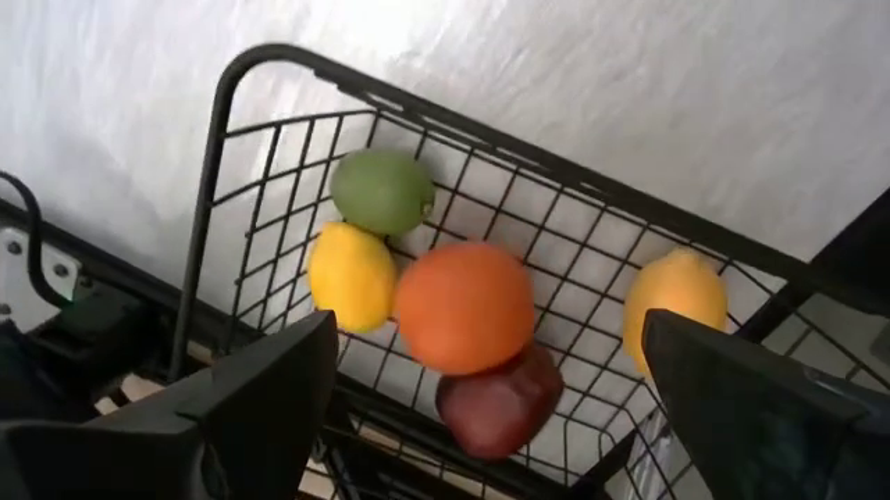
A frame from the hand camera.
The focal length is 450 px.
<question>Which side of the red apple near <497, 400> is the lemon near <349, 275> not on, right or left? Return JSON.</question>
<answer>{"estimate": "right"}</answer>
<question>Which way could the lemon near <349, 275> slide in the image and risk hitting the red apple near <497, 400>, left or right? Return JSON.</question>
<answer>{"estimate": "right"}</answer>
<question>Pushing a blind up over this picture from the bottom, which disappears first: the red apple near <497, 400> or the orange near <463, 306>? Return JSON.</question>
<answer>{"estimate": "the red apple"}</answer>
